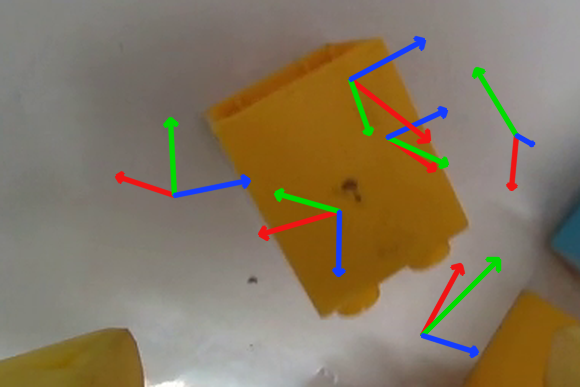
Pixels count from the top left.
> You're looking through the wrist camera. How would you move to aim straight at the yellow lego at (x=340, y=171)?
Move the gripper 0.0 cm to the left and 2.3 cm up.
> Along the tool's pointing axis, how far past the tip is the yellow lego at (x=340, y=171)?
Looks like 1.9 cm.
